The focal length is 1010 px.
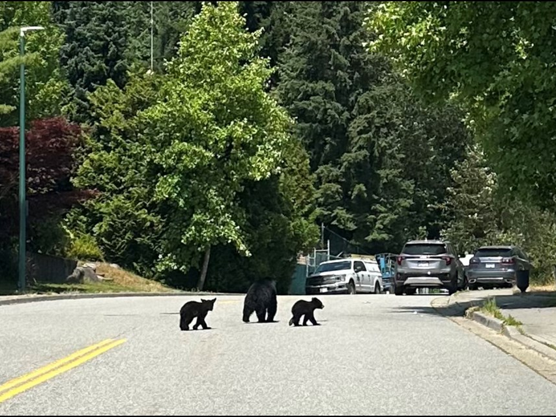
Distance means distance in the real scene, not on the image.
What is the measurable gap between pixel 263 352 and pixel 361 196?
56.2 metres

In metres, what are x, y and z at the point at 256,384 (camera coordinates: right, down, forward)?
(-0.24, 1.96, 11.18)

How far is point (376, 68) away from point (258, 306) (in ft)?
184

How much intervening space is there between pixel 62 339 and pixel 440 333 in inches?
247

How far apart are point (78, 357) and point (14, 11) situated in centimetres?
3259

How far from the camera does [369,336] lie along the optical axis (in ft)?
54.2

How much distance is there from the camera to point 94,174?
50021mm

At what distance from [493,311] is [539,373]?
761 centimetres

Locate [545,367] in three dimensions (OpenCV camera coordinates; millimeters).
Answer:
(3423, 2036, 12872)

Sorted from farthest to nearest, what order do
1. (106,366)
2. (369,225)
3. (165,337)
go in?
(369,225)
(165,337)
(106,366)

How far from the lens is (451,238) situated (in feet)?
203

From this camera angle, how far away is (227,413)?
9457mm

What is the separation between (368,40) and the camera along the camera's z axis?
70.9m

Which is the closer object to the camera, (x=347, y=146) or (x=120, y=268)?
(x=120, y=268)

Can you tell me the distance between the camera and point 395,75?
71070 millimetres

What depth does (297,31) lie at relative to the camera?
2892 inches

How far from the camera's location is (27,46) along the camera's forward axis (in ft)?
150

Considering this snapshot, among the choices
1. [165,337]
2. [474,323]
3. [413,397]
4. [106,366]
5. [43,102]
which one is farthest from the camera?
[43,102]

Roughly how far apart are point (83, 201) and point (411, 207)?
37.9 metres

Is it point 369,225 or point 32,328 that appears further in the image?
point 369,225

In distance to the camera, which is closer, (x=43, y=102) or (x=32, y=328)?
(x=32, y=328)

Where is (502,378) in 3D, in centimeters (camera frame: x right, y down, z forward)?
(263, 198, 1176)

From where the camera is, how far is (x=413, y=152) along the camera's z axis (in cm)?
7383
